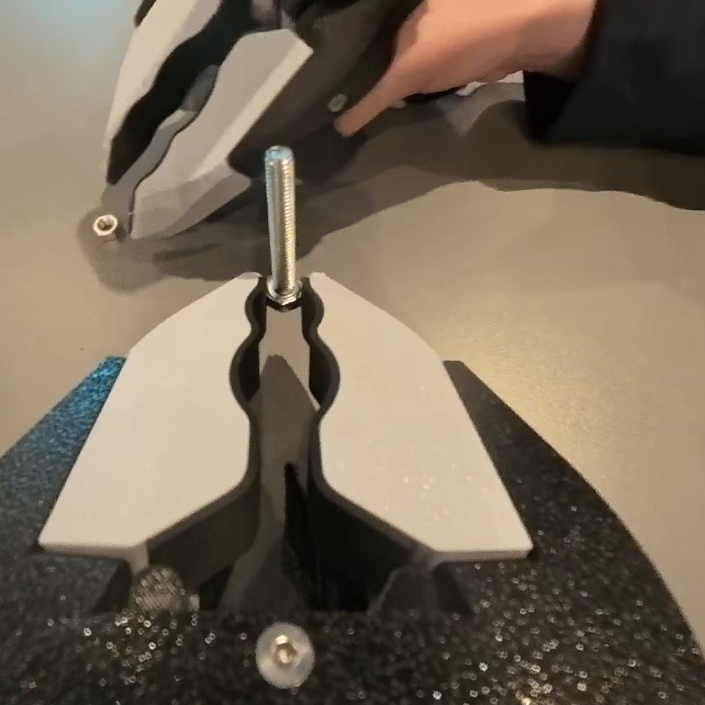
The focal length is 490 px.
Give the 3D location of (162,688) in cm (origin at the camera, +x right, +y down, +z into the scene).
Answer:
(-1.9, 3.2, 4.8)

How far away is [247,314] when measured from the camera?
0.349 ft

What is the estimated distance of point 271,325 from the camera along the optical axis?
178mm

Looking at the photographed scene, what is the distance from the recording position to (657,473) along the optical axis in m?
0.17

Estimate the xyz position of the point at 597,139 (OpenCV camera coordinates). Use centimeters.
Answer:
(10.2, -9.4, 22.5)

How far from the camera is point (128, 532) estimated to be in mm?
63

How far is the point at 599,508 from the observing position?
77mm

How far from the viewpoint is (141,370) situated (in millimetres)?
88

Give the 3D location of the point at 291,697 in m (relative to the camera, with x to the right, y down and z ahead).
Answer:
(-0.007, 0.033, 0.049)

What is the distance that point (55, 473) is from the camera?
68 millimetres

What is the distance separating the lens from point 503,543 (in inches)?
2.78

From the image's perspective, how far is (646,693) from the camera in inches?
2.33
